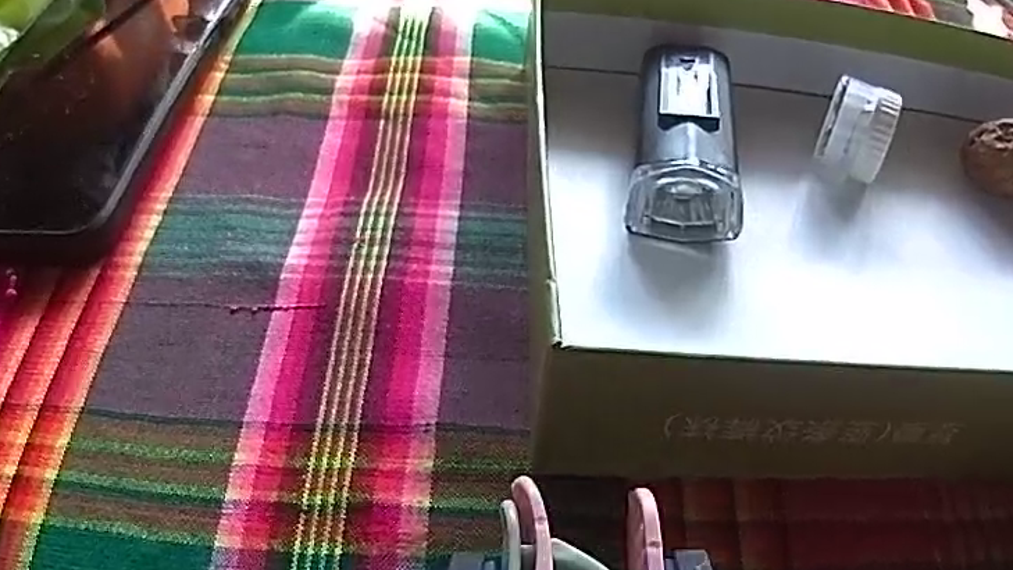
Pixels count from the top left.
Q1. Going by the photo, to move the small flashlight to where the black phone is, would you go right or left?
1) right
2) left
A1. 2)

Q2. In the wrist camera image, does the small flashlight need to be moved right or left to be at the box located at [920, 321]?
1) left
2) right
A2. 2)

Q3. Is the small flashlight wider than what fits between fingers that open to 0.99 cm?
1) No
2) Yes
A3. 2)

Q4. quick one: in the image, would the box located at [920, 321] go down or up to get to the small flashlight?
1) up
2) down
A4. 1)

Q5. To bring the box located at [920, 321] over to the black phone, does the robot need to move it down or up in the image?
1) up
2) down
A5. 1)

